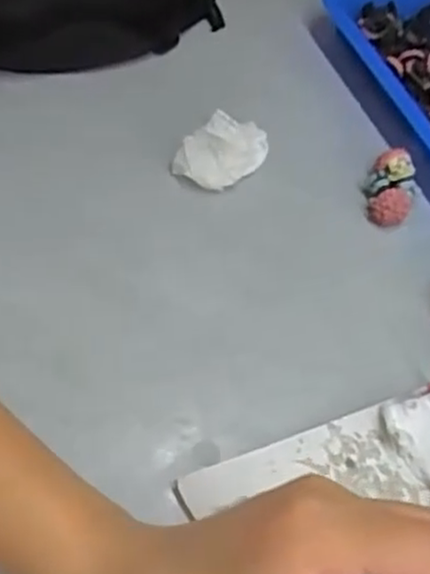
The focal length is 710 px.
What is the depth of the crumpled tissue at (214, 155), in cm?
38.2
